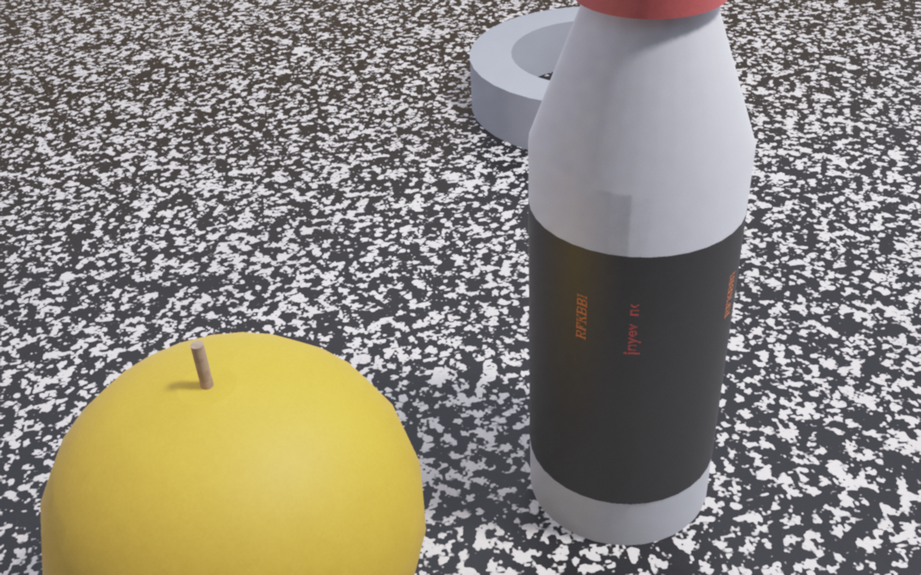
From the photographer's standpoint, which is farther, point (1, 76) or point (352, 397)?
point (1, 76)

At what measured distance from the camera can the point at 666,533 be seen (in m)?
0.25

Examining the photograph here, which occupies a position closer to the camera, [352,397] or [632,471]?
[352,397]

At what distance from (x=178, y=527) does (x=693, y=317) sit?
111 millimetres

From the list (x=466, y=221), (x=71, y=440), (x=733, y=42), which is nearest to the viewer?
(x=71, y=440)

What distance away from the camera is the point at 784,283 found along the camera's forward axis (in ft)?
1.10

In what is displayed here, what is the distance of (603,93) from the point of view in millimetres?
187

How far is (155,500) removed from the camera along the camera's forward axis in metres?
0.18

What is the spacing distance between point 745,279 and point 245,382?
0.20 m

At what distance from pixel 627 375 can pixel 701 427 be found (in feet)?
0.10

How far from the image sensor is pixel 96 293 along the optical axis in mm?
348

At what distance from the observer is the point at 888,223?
1.189 feet

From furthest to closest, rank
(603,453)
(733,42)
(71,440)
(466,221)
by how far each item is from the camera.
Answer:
(733,42) > (466,221) > (603,453) > (71,440)

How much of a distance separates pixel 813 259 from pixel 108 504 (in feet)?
0.84

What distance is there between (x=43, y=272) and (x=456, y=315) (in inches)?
6.07

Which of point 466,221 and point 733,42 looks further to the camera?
point 733,42

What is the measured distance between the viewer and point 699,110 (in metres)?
0.19

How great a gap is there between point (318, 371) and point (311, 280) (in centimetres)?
15.0

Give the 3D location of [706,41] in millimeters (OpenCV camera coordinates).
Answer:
(46, -46, 184)

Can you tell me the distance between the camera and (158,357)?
0.676ft

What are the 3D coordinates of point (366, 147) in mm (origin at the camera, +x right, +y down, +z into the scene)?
(-41, -60, 429)

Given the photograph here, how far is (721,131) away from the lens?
0.623 ft

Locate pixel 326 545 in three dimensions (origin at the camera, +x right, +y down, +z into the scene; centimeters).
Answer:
(-2.4, 4.7, 18.1)
